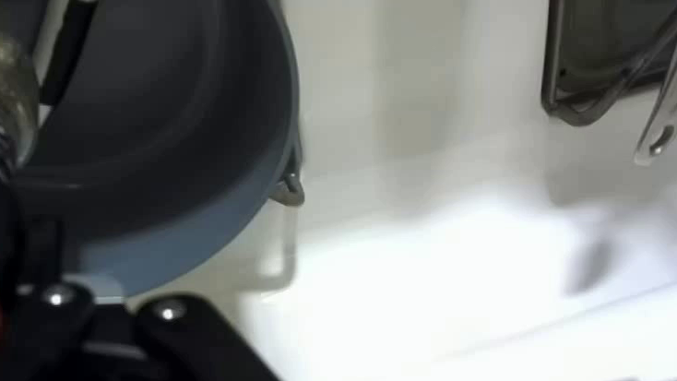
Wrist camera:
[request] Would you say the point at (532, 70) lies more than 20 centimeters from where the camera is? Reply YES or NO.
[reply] YES
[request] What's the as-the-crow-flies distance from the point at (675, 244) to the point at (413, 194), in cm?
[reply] The 3D distance between the point at (675, 244) and the point at (413, 194) comes to 18.1 centimeters.
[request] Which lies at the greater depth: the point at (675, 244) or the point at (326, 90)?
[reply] Out of the point at (675, 244) and the point at (326, 90), the one further from the camera is the point at (675, 244).
